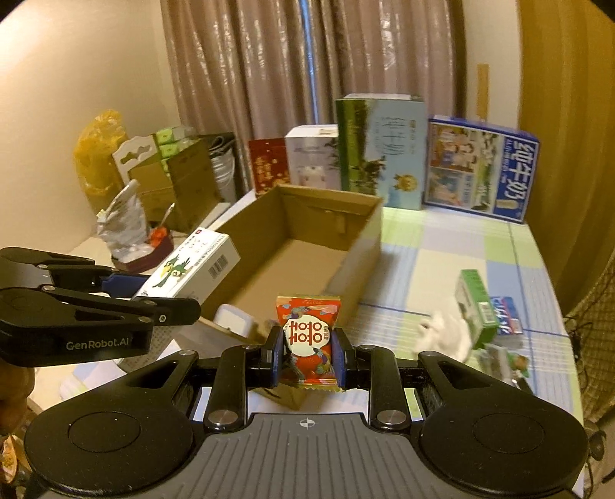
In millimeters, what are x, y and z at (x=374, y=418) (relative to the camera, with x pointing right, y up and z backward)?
(16, -35, -58)

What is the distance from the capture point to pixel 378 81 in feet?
4.047

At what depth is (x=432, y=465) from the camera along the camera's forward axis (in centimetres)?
4.1

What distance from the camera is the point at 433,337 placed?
334 mm

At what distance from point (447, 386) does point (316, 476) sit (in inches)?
1.72

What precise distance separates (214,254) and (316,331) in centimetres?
10.4

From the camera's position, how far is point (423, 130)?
54.0cm

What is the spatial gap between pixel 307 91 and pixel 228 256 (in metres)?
1.499

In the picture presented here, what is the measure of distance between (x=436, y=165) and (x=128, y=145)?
151.0 cm

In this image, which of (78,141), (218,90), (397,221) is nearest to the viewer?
(397,221)

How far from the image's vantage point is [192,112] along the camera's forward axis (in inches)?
67.55

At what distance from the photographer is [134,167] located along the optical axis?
1.159 meters

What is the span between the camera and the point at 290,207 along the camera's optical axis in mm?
574

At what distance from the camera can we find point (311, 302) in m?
0.162

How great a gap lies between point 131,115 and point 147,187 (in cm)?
77.3

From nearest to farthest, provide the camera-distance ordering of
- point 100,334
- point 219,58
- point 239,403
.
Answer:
1. point 239,403
2. point 100,334
3. point 219,58

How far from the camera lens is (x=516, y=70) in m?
0.453

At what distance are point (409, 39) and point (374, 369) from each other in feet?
5.242

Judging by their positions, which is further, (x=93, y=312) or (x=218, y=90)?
(x=218, y=90)

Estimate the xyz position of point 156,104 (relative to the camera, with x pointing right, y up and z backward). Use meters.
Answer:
(-1.045, 1.124, -1.585)

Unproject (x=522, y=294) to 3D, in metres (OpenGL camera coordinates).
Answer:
(0.396, -0.052, -0.416)

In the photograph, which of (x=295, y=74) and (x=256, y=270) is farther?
(x=295, y=74)

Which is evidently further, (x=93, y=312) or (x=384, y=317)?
(x=384, y=317)
